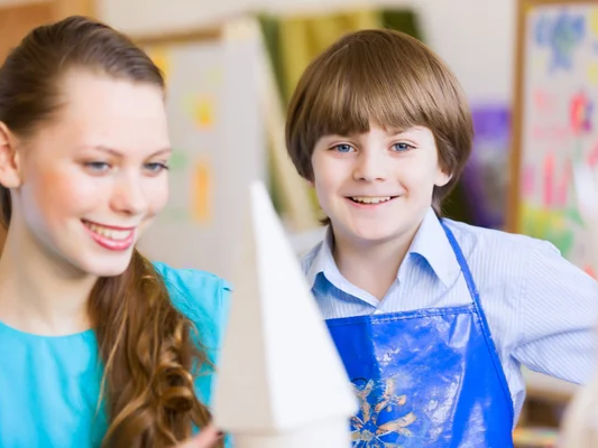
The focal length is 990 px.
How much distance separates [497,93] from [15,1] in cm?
215

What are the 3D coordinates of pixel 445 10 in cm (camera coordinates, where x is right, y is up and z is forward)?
(49, 72, 335)

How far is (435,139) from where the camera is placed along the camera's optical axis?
127 centimetres

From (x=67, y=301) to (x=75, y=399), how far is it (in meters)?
0.11

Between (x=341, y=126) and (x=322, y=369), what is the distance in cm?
48

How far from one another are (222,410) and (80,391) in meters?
0.36

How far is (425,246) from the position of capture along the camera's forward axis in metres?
1.27

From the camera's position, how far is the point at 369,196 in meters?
1.22

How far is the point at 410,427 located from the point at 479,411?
88 mm

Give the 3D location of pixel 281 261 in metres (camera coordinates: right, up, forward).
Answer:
(-0.01, -0.03, 0.82)

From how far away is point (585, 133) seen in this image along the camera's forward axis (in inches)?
101

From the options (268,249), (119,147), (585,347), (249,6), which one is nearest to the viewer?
(268,249)

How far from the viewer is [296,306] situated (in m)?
0.81

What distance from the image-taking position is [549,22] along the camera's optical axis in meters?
2.61

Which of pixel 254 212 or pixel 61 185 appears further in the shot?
pixel 61 185

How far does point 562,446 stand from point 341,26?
2.75m

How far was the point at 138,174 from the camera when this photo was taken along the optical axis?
104 cm

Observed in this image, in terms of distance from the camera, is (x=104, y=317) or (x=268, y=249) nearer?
(x=268, y=249)

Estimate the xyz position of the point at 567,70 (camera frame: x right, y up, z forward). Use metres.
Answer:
(0.70, 0.40, 2.61)

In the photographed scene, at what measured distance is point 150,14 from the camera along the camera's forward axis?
161 inches

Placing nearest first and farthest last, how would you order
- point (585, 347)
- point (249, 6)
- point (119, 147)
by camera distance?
1. point (119, 147)
2. point (585, 347)
3. point (249, 6)

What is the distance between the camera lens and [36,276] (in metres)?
1.12

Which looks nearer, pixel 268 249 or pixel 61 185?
pixel 268 249
